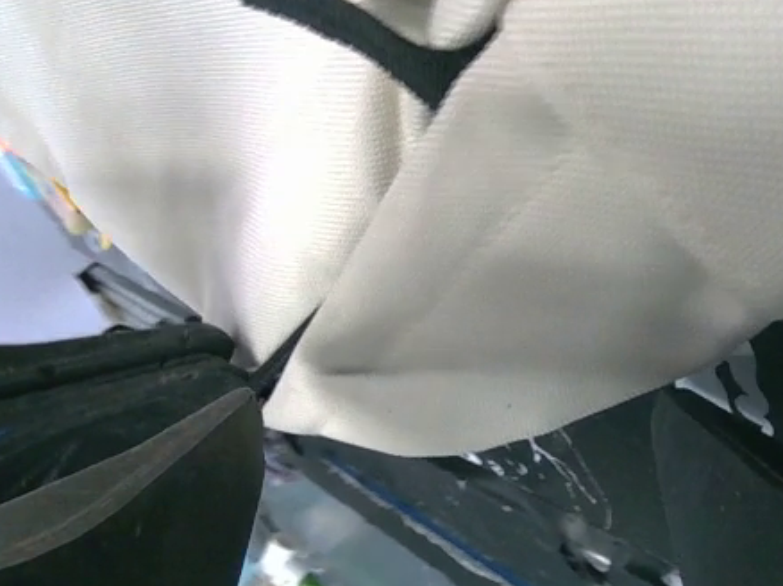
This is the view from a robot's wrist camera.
Estimate the distance from the camera to the bag at (714,131). Roughly is fine. Spell it out.
=> seven centimetres
Horizontal alignment with the bag at (714,131) requires moving which way, left or right?
=> right
